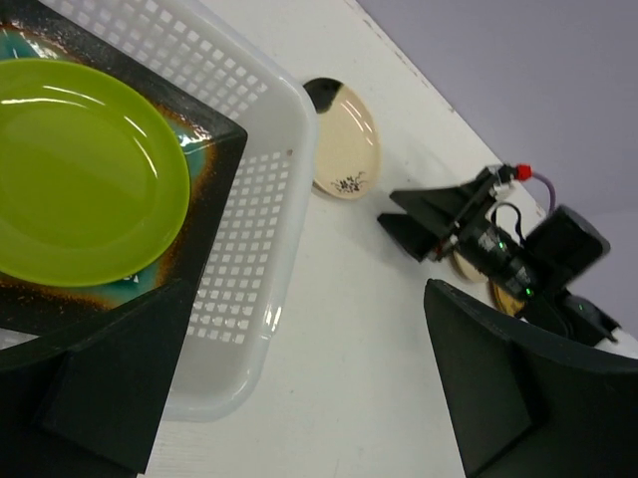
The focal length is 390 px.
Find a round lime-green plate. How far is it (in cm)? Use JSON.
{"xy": [79, 184], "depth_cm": 25.9}
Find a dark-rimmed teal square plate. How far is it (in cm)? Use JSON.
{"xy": [213, 138], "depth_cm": 32.6}
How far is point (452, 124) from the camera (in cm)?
68.3
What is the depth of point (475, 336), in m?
0.101
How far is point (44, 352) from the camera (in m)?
0.079
